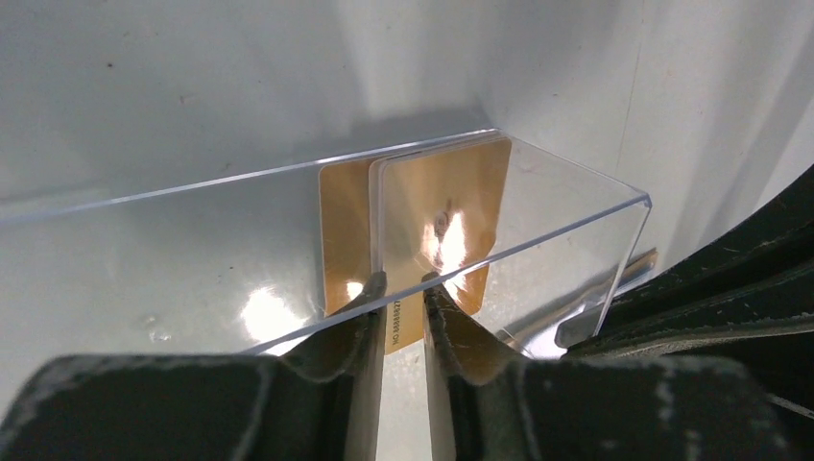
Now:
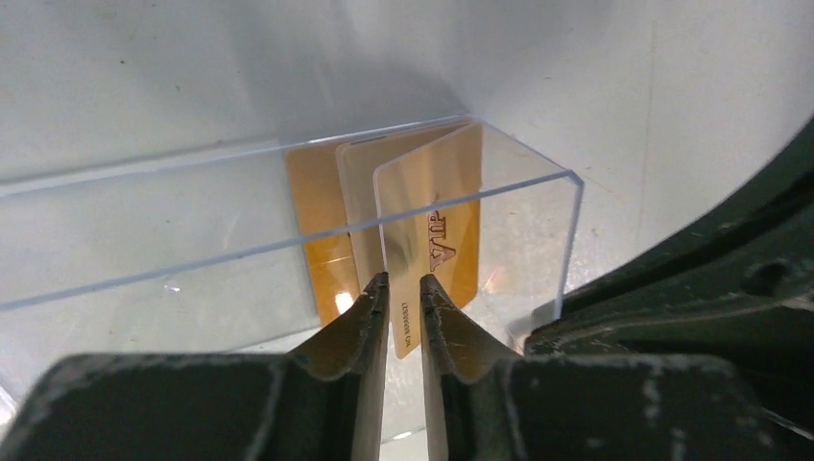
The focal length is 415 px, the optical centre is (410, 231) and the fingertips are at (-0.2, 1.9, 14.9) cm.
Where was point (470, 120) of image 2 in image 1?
[499, 134]
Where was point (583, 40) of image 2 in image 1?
[588, 59]
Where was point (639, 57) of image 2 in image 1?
[626, 76]
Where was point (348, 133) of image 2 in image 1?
[379, 149]
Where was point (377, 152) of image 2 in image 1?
[410, 166]
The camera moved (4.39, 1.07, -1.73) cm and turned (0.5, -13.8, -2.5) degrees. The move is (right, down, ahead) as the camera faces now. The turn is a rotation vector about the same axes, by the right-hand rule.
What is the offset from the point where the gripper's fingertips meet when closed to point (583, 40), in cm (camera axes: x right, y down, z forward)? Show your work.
In image 1: (588, 59)
Lens distortion: small
Without the rotation = (588, 59) rotated by (-0.5, 13.8, 2.5) degrees = (731, 49)
Disparity in x = 731 - 583 = 148 px
Pixels from centre = 731 - 410 = 321 px
Depth = (focal length * move right - pixels from centre * move ahead) / disparity = (415 * 4.39 - 321 * (-1.73)) / 148 = (1821.85 - (-555.33)) / 148 = 2377.18 / 148 = 16.1 cm
Right of the camera = (x - centre x) * depth / focal length = (583 - 410) * 16.1 / 415 = 6.7 cm
Down from the camera = (y - centre y) * depth / focal length = (40 - 231) * 16.1 / 415 = -7.4 cm
From the fingertips = (right, down, depth) - fingertips = (6.7, -7.4, 16.1) - (-0.2, 1.9, 14.9) = (6.9, -9.3, 1.2) cm
If I closed now, would that point be between the fingertips? no
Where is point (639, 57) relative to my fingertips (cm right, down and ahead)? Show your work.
In image 1: (626, 76)
Lens distortion: small
Without the rotation = (626, 76) rotated by (-0.5, 13.8, 2.5) degrees = (782, 66)
Disparity in x = 782 - 639 = 143 px
Pixels from centre = 782 - 410 = 372 px
Depth = (focal length * move right - pixels from centre * move ahead) / disparity = (415 * 4.39 - 372 * (-1.73)) / 143 = (1821.85 - (-643.56)) / 143 = 2465.41 / 143 = 17.2 cm
Right of the camera ≈ 9.7 cm
Down from the camera ≈ -7.3 cm
From the fingertips = (right, down, depth) - fingertips = (9.7, -7.3, 17.2) - (-0.2, 1.9, 14.9) = (9.9, -9.2, 2.3) cm
If I closed now, would that point be between the fingertips? no
